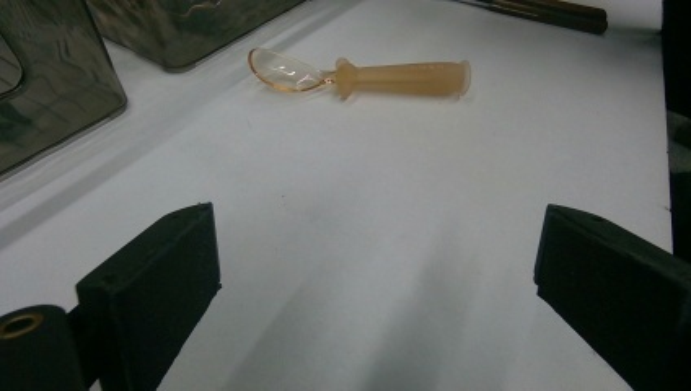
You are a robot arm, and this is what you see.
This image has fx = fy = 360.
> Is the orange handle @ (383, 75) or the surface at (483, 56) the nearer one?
The orange handle @ (383, 75).
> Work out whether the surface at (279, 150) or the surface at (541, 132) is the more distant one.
The surface at (541, 132).
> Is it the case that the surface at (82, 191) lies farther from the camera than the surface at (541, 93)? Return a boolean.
False
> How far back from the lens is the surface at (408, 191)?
17.1 cm.
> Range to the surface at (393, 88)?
21.0 cm.
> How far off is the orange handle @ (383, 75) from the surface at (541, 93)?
11.3 cm.
